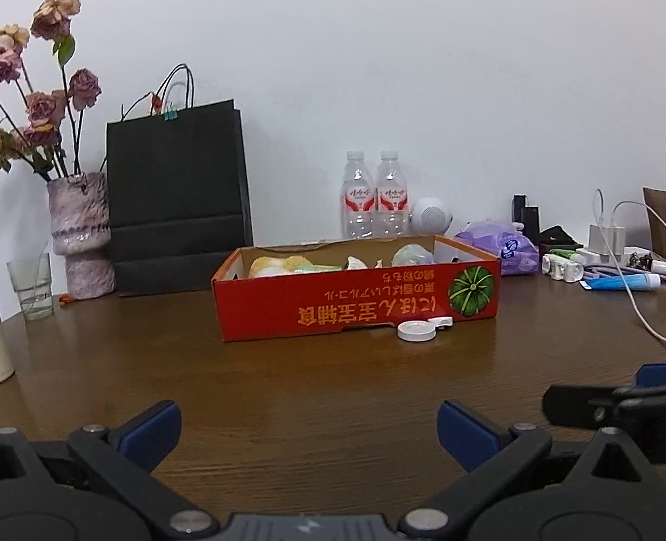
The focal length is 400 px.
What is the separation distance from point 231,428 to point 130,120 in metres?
0.600

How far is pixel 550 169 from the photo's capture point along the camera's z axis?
822 mm

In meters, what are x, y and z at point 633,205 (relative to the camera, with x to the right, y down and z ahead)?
(0.816, -0.193, 0.863)

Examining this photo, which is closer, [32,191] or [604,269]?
[604,269]

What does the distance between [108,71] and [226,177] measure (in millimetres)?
401

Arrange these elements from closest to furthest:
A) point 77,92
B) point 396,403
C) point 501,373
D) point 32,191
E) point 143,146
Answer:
point 396,403
point 501,373
point 77,92
point 143,146
point 32,191

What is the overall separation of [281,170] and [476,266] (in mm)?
465

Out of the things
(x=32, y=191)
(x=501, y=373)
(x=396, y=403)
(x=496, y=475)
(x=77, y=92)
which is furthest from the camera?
(x=32, y=191)

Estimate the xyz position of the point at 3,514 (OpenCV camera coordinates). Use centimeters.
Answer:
(-5.7, 4.1, 4.2)

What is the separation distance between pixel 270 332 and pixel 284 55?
1.906 feet

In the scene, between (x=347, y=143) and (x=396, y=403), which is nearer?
(x=396, y=403)

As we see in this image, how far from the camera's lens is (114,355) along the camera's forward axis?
0.400 m

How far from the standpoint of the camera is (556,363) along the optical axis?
1.072 ft

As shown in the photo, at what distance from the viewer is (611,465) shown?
7.3cm

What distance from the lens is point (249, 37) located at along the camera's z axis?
0.706 meters

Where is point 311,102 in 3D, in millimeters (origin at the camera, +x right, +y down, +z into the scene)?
(-38, -332, 748)

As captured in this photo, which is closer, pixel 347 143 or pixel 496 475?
pixel 496 475

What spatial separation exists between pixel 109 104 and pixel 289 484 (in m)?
0.813

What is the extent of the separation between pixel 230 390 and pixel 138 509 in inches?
10.87

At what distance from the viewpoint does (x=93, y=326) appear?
0.503 meters

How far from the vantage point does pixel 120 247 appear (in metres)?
0.651

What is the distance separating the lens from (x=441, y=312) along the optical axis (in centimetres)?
44.3

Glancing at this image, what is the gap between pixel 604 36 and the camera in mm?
762
